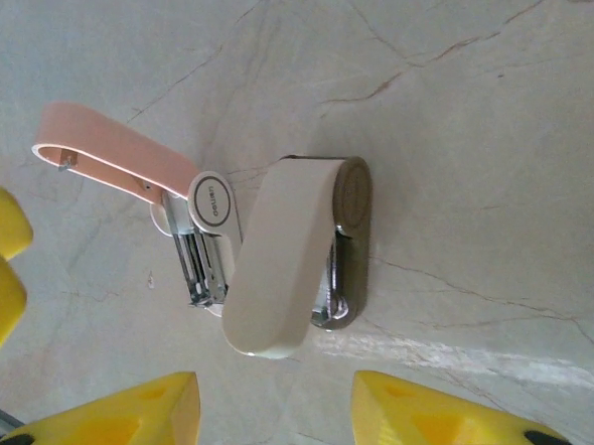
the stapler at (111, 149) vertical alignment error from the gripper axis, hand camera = Up: 4.3cm
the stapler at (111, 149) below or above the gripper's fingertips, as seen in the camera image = Above
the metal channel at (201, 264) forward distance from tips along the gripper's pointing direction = 8.1cm
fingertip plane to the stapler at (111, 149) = 6.3cm
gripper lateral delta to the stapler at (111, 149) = Left: 5.4cm
